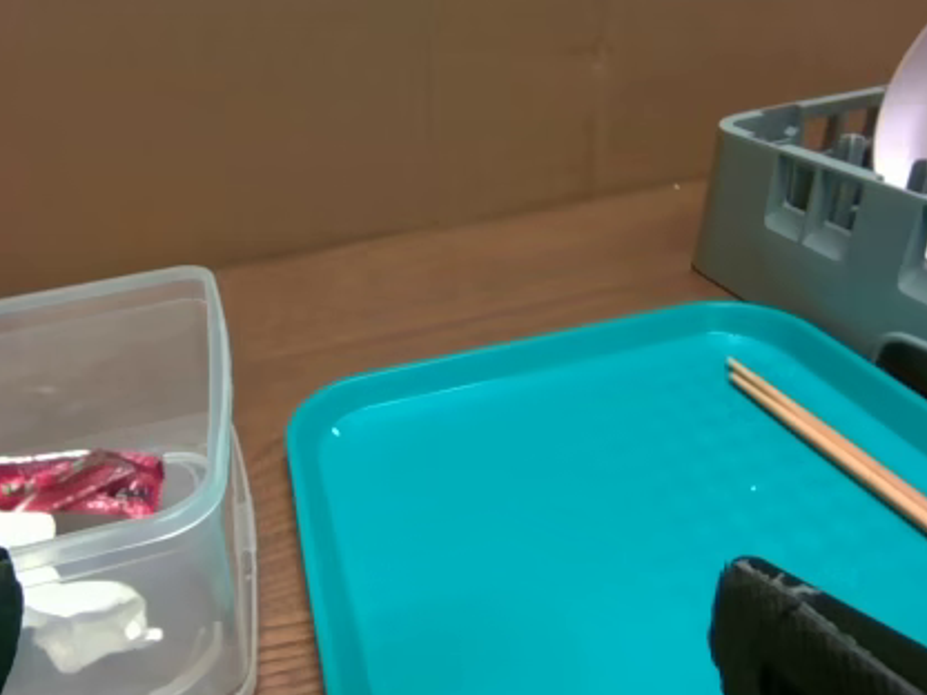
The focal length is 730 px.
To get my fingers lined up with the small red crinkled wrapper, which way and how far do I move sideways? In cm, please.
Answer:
left by 13.2 cm
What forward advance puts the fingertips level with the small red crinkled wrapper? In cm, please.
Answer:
about 19.4 cm
